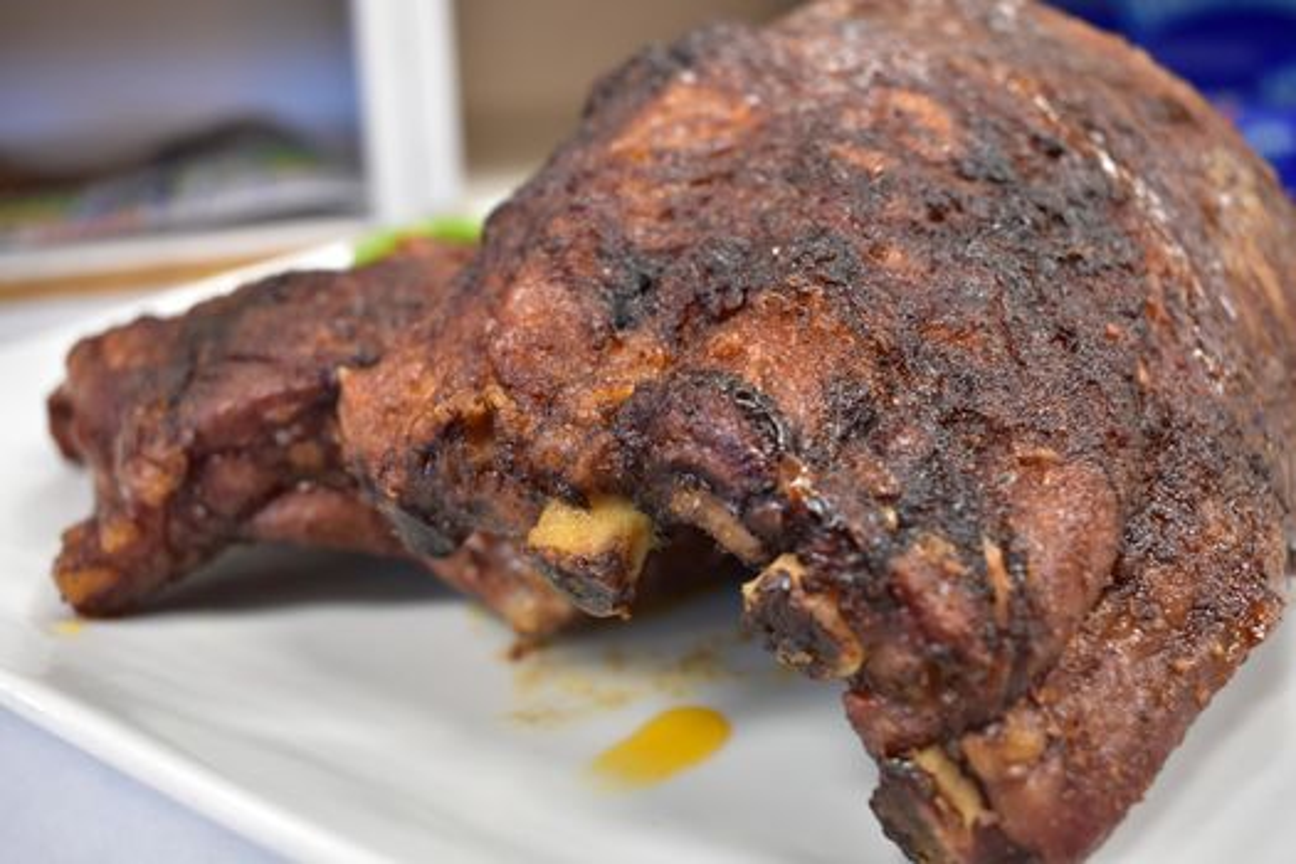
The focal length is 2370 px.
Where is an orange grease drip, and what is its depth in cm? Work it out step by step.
Location: (662, 749)
Edge pixels: (596, 776), (726, 722)
Span in pixels = √((726 - 596)² + (776 - 722)²) = 141 px
Actual span ≈ 2.7 cm
Distance from the camera = focal length · actual span / span in pixels = 2370 · 2.7 / 141 = 45.4 cm
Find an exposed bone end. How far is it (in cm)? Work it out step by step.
Location: (593, 551)
Edge pixels: (544, 509), (635, 586)
Span in pixels = √((635 - 544)² + (586 - 509)²) = 119 px
Actual span ≈ 2.1 cm
Distance from the camera = focal length · actual span / span in pixels = 2370 · 2.1 / 119 = 41.8 cm
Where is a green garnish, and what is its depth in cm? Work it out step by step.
Location: (415, 230)
Edge pixels: (356, 250), (480, 223)
Span in pixels = √((480 - 356)² + (250 - 223)²) = 127 px
Actual span ≈ 3.7 cm
Distance from the camera = focal length · actual span / span in pixels = 2370 · 3.7 / 127 = 69.0 cm
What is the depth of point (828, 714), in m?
0.469
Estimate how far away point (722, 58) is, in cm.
50.0
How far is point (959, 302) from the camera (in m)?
0.429
